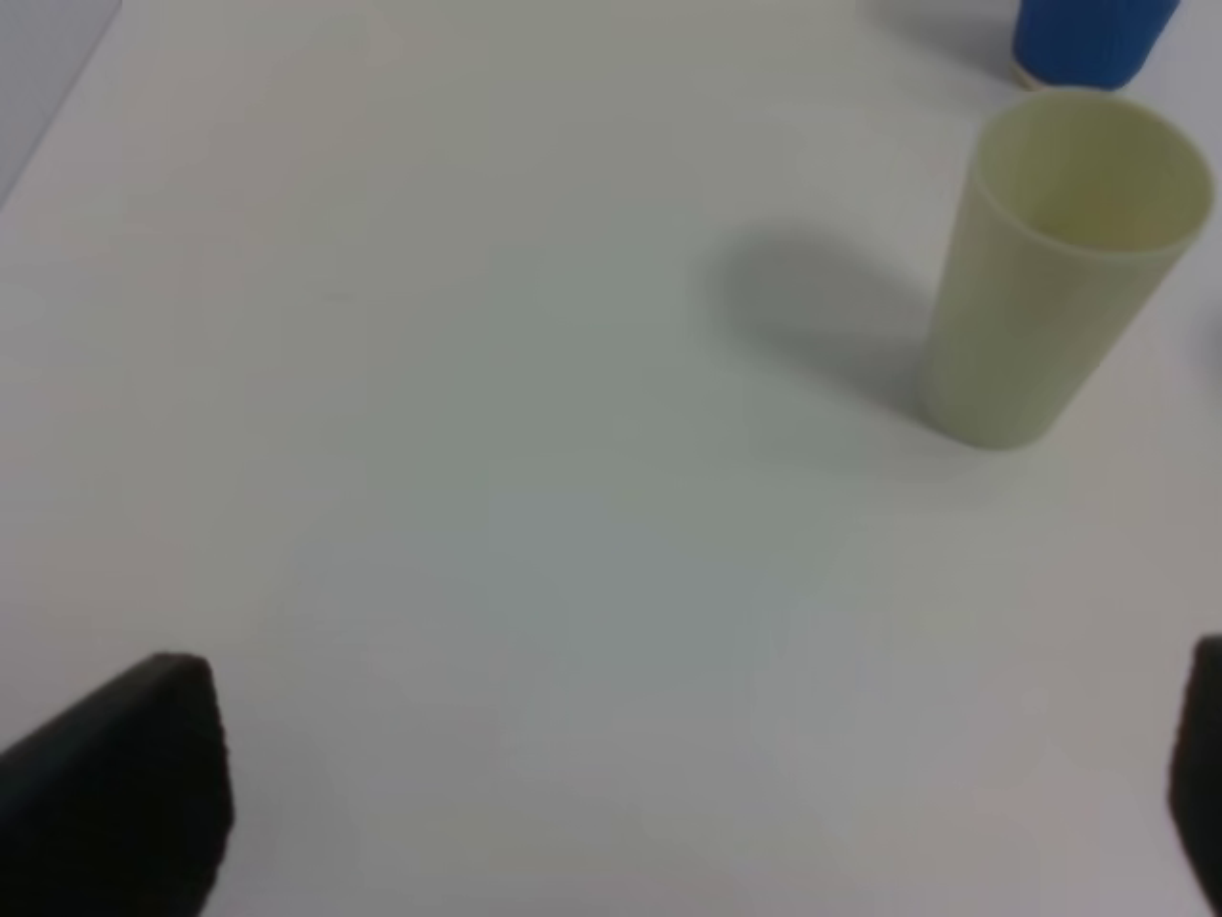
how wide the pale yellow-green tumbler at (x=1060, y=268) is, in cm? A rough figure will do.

6 cm

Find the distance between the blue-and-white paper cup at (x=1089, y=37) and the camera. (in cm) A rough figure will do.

49 cm

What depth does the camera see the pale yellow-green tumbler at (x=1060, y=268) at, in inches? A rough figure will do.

13 in

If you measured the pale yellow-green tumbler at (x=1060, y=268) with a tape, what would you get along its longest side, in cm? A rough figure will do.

12 cm

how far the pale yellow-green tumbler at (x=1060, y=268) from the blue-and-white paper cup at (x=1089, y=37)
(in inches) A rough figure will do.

9 in

